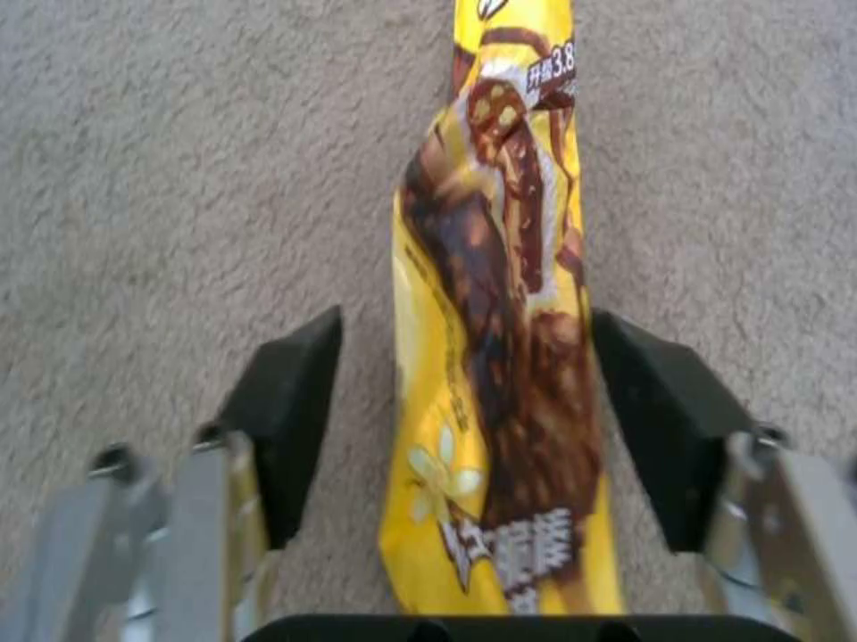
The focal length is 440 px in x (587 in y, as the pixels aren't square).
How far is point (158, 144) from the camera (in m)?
0.157
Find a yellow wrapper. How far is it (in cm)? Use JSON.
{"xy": [498, 527], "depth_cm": 11.6}
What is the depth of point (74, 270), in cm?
14.7
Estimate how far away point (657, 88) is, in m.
0.170
